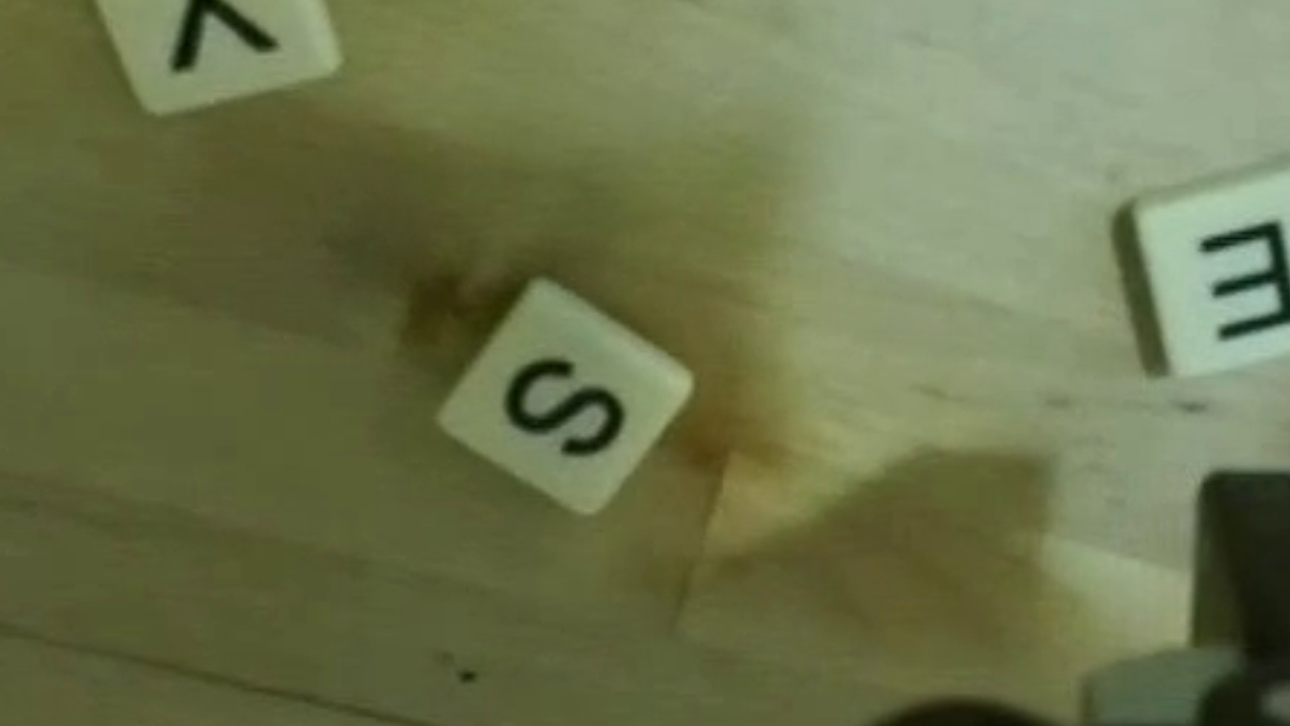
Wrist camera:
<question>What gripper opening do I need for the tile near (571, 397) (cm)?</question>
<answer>1.9 cm, roughly.</answer>
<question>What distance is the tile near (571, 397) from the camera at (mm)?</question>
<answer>I'd say 208 mm.</answer>
